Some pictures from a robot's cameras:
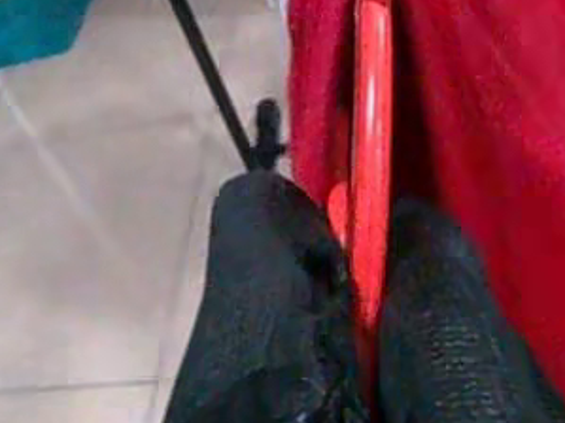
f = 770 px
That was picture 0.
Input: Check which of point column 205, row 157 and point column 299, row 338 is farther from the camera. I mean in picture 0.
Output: point column 205, row 157
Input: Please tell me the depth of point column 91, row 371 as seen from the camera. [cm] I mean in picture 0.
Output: 104.6
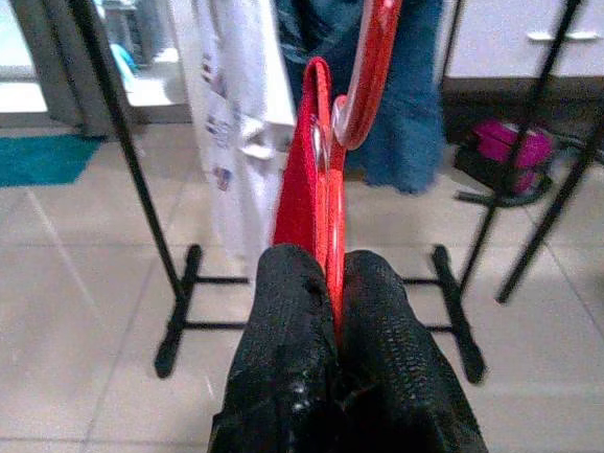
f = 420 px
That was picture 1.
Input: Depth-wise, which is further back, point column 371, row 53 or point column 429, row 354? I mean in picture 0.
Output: point column 371, row 53
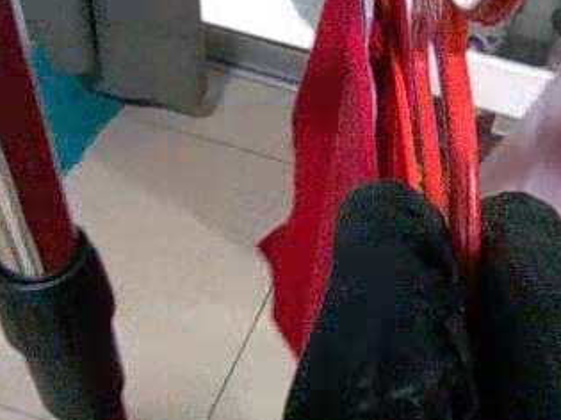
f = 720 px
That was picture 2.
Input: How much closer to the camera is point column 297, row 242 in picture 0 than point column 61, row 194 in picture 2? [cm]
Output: 14.9
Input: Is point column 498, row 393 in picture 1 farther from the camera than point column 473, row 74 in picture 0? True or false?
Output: True.
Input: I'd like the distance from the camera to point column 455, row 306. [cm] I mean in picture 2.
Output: 6.7
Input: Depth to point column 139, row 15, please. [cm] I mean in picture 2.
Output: 102.4
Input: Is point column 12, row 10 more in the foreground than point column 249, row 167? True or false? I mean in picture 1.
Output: False.
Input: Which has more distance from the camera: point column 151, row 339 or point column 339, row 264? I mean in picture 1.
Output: point column 151, row 339
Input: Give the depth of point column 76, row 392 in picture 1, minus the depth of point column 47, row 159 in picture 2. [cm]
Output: 64.1
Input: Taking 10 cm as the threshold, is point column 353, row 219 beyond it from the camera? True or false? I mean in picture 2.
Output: False.
